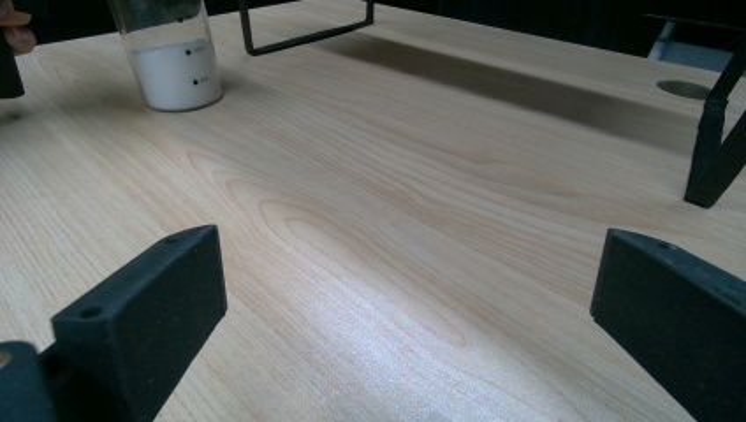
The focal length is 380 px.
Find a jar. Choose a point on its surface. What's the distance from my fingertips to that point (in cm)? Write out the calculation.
Where the fingertips would meet: at (402, 233), depth ≈ 11.2 cm
Jar: at (171, 53), depth ≈ 15.1 cm
Forward = object depth - fingertip depth = 15.1 - 11.2 = 3.9 cm
Right of the fingertips ≈ -8.8 cm
Down from the fingertips ≈ -6.9 cm
Straight-line distance = √(forward² + right² + down²) = √(3.9² + (-8.8)² + (-6.9)²) = 11.8 cm
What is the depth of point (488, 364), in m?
0.077
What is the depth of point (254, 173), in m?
0.128
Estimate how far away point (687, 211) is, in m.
0.120
